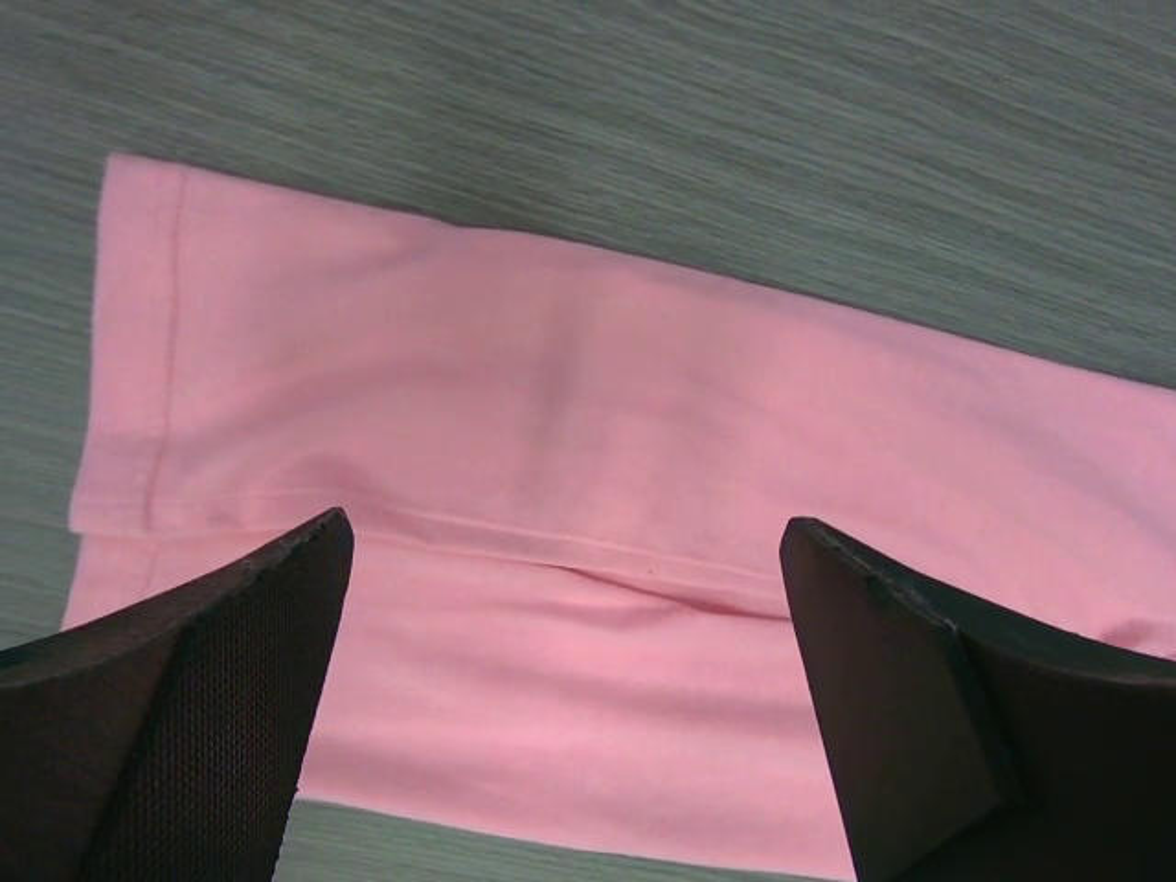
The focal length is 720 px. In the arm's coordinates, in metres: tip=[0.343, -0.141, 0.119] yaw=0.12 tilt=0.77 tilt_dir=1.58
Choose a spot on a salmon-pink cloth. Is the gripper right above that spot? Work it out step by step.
Salmon-pink cloth: pixel (570, 441)
Going straight down, the gripper lands at: (544, 463)
Error right in the image ≈ 0.009 m
Error up in the image ≈ 0.007 m
Image right, in the arm's axes = (cos(yaw), sin(yaw)) = (cos(0.12), sin(0.12)) = (0.993, 0.120)
Image up, in the arm's axes = (-sin(yaw), cos(yaw)) = (-0.120, 0.993)
Move = error right * image right + error up * image up = 0.009 * (0.993, 0.120) + 0.007 * (-0.120, 0.993) = (0.008, 0.008) m
New position = tip + move = (0.343, -0.141) + (0.008, 0.008) = (0.351, -0.133) m
Distance to move = sqrt(0.008^2 + 0.008^2) = 0.011 m
Lined up (within 0.02 m)? 0.011 < 0.02, so yes
